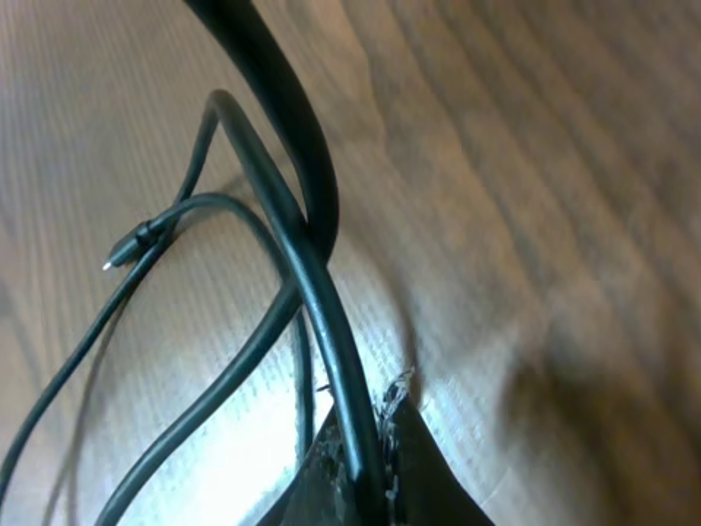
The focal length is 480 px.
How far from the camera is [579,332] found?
121 mm

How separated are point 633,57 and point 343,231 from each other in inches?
3.90

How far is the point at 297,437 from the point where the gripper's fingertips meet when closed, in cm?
6.3

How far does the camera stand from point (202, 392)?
173mm

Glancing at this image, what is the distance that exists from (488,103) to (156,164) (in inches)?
5.68

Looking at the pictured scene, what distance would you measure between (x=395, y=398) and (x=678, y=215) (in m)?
0.09

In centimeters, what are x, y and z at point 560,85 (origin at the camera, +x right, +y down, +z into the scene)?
(6.2, -5.2, 13.7)

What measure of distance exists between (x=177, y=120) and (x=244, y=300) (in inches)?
3.70

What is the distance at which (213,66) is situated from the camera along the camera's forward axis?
0.21m

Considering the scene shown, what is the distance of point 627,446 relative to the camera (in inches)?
4.38

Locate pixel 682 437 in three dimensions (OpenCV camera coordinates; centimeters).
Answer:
(7.7, 4.0, 10.7)

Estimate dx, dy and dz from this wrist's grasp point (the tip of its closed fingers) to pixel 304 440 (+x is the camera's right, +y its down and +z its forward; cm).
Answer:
(-1.7, 2.2, 5.5)

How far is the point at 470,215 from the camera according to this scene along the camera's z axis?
5.56 inches

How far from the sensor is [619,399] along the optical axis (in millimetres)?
114

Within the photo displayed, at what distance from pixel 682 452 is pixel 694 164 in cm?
7.1

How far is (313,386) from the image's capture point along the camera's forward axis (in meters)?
0.15

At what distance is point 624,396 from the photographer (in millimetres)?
114

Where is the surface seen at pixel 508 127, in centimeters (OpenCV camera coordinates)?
(4.8, -4.1, 14.2)

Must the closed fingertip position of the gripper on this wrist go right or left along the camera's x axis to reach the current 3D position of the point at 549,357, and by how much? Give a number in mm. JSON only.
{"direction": "right", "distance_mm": 50}

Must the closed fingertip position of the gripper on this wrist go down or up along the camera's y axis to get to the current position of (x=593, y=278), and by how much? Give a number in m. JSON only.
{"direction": "up", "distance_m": 0.030}

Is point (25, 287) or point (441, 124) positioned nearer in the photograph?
point (441, 124)

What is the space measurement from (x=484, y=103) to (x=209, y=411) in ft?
0.45

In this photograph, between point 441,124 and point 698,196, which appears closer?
point 698,196

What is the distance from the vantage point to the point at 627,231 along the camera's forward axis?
0.12 metres

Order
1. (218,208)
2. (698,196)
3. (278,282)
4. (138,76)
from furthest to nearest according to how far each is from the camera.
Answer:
(138,76), (218,208), (278,282), (698,196)

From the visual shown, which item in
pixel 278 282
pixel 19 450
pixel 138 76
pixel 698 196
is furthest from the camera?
pixel 138 76

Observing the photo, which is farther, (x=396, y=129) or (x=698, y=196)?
(x=396, y=129)
